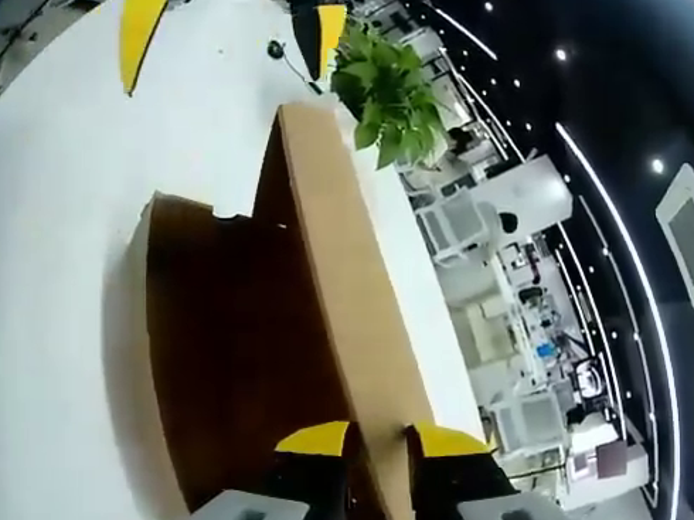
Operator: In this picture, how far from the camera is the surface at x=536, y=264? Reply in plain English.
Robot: The picture puts the surface at x=536, y=264 at a depth of 452cm.
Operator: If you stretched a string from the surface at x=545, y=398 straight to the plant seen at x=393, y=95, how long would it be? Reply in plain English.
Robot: The distance from the surface at x=545, y=398 to the plant seen at x=393, y=95 is 199cm.
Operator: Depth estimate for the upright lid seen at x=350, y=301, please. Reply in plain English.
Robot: The camera is separated from the upright lid seen at x=350, y=301 by 13cm.
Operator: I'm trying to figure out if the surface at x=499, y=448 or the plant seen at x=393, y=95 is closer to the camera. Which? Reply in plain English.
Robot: The surface at x=499, y=448 and the plant seen at x=393, y=95 differ in depth, and the closer of them is the plant seen at x=393, y=95.
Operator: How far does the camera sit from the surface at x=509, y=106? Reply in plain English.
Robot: Looking through the camera, the surface at x=509, y=106 is about 452cm away.
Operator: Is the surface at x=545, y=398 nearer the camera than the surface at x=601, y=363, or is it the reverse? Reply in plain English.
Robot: Between the surface at x=545, y=398 and the surface at x=601, y=363, the one closer to the camera is the surface at x=545, y=398.
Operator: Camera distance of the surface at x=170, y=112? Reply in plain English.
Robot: The range from the camera to the surface at x=170, y=112 is 36cm.
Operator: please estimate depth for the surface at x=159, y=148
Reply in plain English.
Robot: In this image, the depth of the surface at x=159, y=148 is roughly 32cm.
